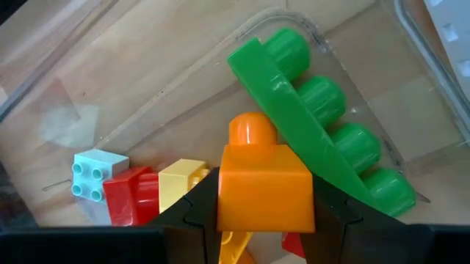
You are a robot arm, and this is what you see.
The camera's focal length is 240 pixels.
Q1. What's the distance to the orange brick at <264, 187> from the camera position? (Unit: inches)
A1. Estimated at 3.0 inches.

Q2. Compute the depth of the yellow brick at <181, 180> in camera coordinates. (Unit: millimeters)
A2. I'd say 134 millimeters.

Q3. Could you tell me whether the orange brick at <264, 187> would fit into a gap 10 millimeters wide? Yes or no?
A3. no

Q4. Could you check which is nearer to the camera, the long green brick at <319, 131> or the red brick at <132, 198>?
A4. The long green brick is nearer the lens.

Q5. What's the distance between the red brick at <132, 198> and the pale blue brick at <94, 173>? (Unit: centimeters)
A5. Around 4.1 centimeters, point to point.

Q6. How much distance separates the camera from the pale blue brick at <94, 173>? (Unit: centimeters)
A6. Its depth is about 16.7 centimeters.

